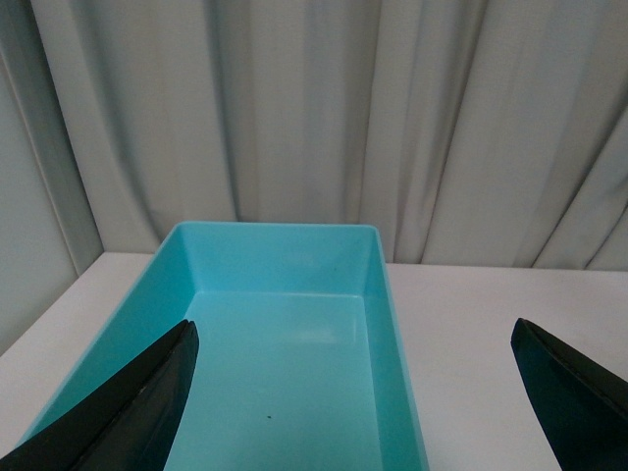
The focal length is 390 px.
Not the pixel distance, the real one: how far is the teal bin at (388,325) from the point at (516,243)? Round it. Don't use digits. thirteen inches
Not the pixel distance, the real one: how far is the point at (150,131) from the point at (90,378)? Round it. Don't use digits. thirteen inches
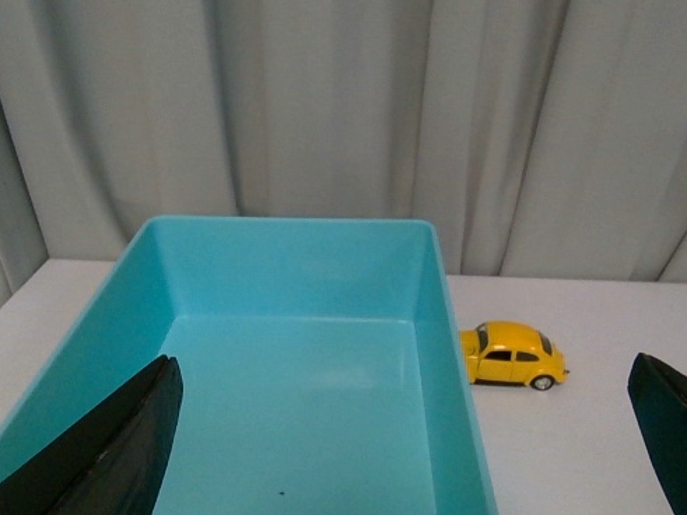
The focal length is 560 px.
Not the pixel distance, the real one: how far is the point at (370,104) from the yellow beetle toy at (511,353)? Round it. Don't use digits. nine inches
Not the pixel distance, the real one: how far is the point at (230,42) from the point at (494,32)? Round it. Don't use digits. nine inches
